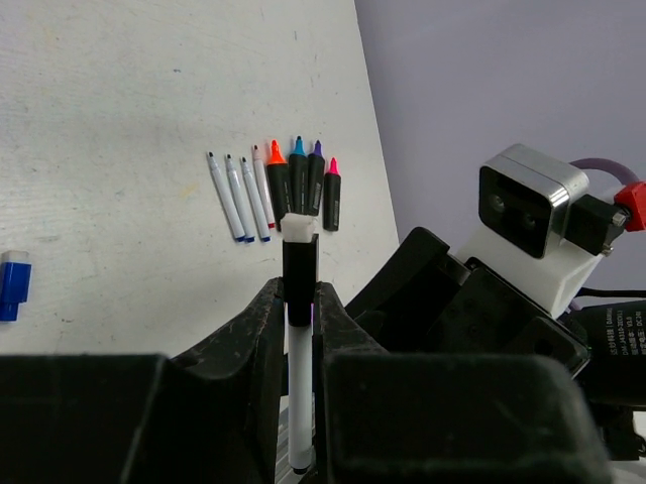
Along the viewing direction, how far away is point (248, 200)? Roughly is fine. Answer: Maybe 40 centimetres.
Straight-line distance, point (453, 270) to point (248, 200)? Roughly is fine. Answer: That's roughly 25 centimetres.
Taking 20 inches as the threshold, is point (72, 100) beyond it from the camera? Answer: no
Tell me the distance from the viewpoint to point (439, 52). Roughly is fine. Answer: 65 centimetres.
